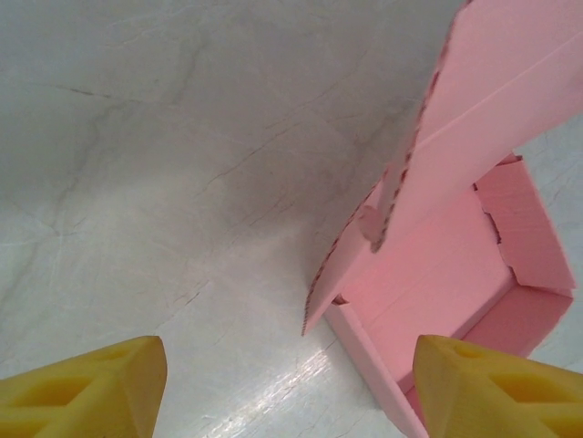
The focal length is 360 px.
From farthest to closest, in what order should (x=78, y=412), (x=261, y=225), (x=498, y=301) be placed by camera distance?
(x=498, y=301), (x=261, y=225), (x=78, y=412)

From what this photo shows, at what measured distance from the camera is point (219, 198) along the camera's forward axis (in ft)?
0.639

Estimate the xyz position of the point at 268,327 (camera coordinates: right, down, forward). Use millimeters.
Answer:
(-10, 61, 205)

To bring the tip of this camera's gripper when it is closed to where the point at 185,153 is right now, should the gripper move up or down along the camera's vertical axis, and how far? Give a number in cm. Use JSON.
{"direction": "up", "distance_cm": 7.0}

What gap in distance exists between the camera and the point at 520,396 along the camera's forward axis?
0.070m

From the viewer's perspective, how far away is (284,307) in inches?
8.20

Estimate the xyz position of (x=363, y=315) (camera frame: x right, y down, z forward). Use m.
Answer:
(0.048, 0.060, 0.225)

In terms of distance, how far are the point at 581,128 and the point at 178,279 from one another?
35.1 centimetres

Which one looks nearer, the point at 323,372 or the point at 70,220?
the point at 70,220

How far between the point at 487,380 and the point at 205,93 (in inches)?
7.05

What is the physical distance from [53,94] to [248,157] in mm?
98

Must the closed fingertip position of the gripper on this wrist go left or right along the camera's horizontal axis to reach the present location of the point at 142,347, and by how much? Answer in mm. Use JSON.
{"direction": "left", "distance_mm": 34}

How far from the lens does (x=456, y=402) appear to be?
0.235 ft

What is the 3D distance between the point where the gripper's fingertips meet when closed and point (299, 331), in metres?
0.123

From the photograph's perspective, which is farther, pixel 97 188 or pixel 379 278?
pixel 379 278

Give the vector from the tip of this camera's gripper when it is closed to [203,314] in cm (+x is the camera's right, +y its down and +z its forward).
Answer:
(-4.5, 1.5, 9.9)

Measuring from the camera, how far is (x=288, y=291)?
209 mm

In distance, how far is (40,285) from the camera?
16.5 cm

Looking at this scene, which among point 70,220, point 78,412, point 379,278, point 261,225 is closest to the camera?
point 78,412

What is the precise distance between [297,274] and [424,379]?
12.7 cm

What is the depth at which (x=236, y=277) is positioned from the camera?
0.198m

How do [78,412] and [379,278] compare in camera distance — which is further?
[379,278]

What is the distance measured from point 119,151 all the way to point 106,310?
0.260 feet

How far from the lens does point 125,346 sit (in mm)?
83

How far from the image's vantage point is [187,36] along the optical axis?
0.189 meters

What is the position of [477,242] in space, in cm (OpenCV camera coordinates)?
(14.0, 1.6, 26.0)
